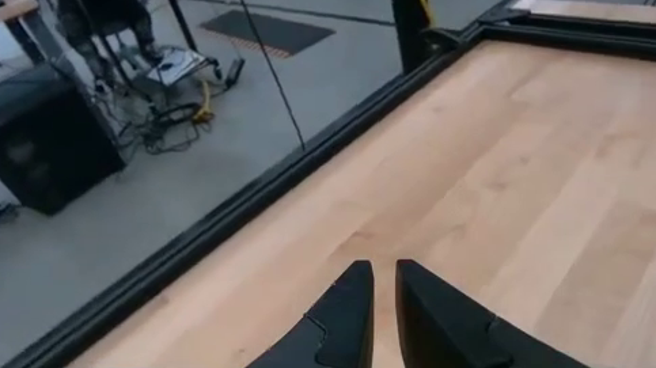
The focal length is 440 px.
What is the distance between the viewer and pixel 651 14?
657mm

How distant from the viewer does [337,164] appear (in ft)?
1.787

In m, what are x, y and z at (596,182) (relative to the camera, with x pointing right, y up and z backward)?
(0.268, 0.001, -0.428)

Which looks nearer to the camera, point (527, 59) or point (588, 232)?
point (588, 232)

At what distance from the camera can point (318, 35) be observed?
3.366m

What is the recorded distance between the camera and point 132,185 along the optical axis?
7.515 feet

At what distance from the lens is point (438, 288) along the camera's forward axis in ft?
0.279

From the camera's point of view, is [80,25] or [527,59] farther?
[80,25]

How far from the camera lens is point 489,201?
0.441 metres

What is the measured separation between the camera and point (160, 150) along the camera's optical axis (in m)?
2.524

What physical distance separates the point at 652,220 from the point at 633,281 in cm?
7.6

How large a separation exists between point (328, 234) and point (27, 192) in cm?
220.7

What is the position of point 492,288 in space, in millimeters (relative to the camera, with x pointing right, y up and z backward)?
(138, -88, -361)

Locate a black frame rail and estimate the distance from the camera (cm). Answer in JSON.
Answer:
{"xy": [213, 231], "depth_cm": 47.4}

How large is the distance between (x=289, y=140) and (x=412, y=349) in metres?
2.230

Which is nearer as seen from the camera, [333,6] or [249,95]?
[249,95]

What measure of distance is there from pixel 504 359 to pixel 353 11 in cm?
385.5

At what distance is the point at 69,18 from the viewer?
2.447 m
